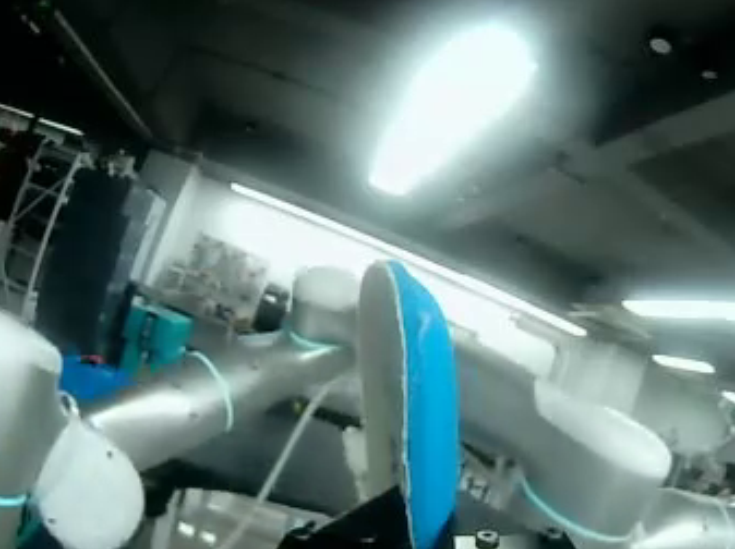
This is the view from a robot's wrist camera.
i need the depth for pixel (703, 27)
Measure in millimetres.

~1623 mm

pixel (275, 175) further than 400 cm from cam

Yes

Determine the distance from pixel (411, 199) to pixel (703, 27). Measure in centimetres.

~434.7 cm

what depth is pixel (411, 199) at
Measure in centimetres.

~581.8 cm

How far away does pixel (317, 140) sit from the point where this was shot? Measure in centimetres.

~543.9 cm

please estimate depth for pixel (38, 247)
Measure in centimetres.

~335.9 cm

